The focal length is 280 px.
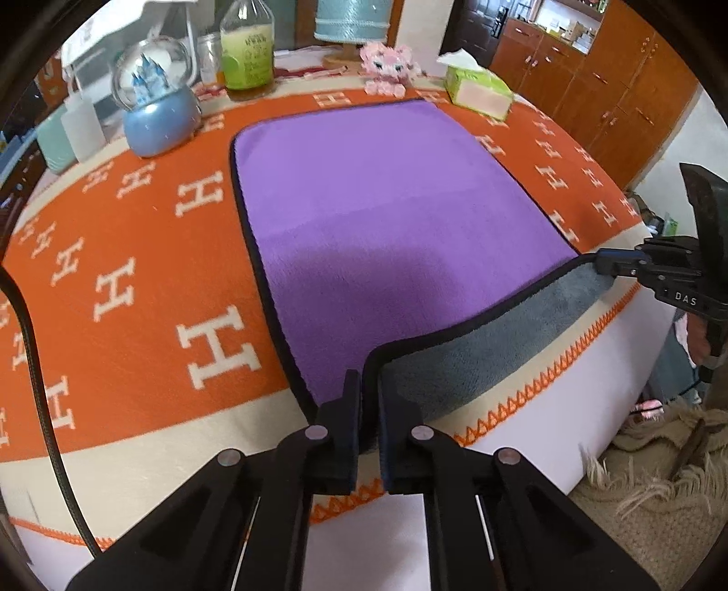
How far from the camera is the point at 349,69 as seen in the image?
370 mm

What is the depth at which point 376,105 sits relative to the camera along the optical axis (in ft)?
0.964

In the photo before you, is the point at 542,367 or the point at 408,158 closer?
the point at 542,367

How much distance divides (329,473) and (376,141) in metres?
0.289

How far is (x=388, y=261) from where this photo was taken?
0.191m

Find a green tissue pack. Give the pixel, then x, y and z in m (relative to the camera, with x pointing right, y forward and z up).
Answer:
(479, 89), at (0.185, 0.311, 0.345)

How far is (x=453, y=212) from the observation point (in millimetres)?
222

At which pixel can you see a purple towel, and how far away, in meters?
(377,213), 0.209 meters

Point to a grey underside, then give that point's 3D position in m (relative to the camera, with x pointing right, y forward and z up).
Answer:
(492, 345), at (0.082, 0.162, -0.023)

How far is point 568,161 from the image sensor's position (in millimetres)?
346

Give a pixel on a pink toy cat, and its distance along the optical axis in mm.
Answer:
[387, 68], 292 mm

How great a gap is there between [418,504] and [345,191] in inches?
9.04

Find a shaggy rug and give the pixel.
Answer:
[650,490]

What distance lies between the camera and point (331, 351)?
0.525 feet

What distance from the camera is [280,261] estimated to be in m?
0.181

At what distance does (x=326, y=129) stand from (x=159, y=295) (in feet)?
0.756

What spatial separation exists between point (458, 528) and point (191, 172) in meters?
0.317

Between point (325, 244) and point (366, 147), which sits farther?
point (366, 147)

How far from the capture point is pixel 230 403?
143 millimetres

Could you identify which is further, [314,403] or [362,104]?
[362,104]

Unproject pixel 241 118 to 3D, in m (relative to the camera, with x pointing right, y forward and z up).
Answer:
(-0.151, 0.268, 0.237)

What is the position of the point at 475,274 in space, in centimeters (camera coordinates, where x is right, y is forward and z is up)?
(8.5, 19.7, 2.5)

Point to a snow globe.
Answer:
(157, 105)
